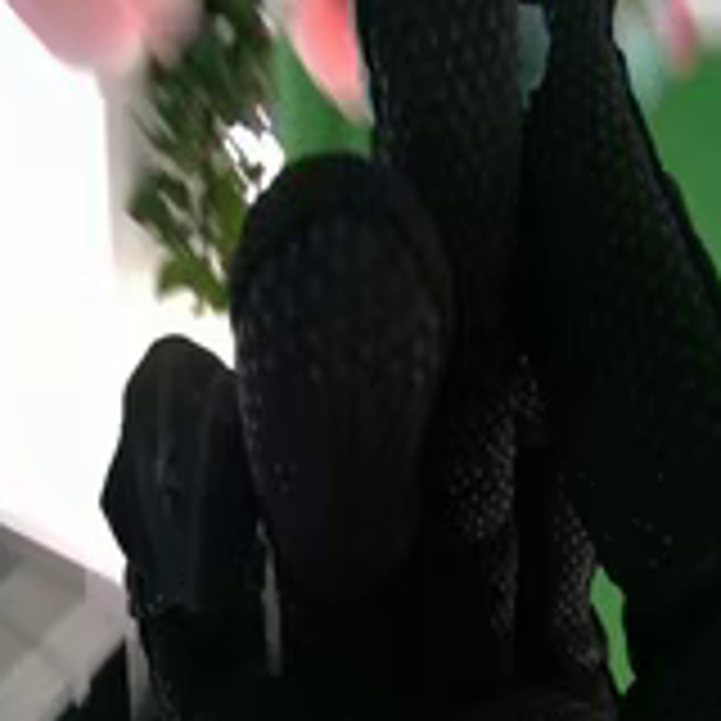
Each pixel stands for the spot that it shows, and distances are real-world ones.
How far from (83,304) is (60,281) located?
137mm

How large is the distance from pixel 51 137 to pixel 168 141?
0.539 meters

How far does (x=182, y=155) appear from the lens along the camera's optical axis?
8.988ft

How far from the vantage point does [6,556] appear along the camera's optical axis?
3090mm

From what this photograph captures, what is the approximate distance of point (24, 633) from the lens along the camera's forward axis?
2730 mm

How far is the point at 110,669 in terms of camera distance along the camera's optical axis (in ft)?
8.928

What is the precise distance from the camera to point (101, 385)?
8.885 ft

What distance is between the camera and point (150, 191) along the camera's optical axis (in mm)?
2737

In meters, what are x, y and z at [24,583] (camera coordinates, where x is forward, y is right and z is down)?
(2.959, -1.928, 0.723)

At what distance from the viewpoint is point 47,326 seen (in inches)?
107.74

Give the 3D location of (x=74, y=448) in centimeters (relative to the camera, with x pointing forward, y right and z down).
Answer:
(280.7, -155.4, 27.0)

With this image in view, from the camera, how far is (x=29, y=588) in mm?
2944

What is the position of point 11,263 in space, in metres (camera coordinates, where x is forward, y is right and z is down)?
(2.734, -1.834, -0.286)

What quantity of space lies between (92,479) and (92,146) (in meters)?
1.005

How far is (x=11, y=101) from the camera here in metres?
2.589

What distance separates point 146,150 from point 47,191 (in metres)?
0.488

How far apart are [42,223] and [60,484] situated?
811 millimetres

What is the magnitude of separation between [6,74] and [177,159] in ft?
2.682
